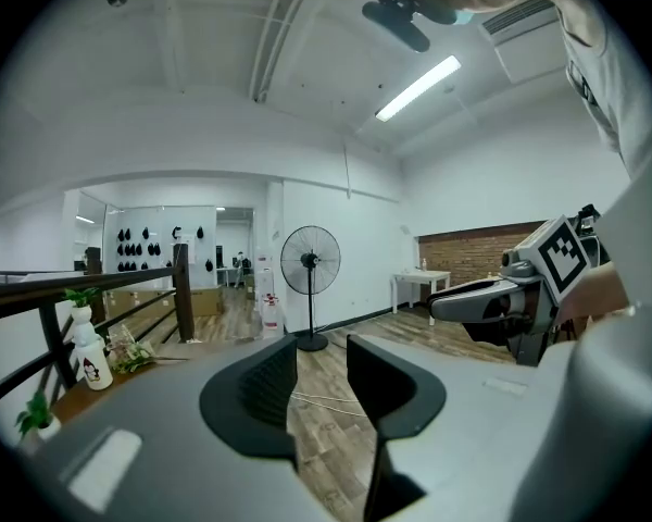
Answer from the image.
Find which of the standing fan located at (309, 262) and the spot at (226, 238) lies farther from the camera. spot at (226, 238)
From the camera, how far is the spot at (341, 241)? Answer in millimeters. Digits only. 2276
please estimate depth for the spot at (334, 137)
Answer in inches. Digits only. 85.5
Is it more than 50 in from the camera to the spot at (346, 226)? Yes.
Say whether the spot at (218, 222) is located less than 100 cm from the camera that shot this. No.
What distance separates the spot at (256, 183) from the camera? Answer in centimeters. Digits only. 318.4
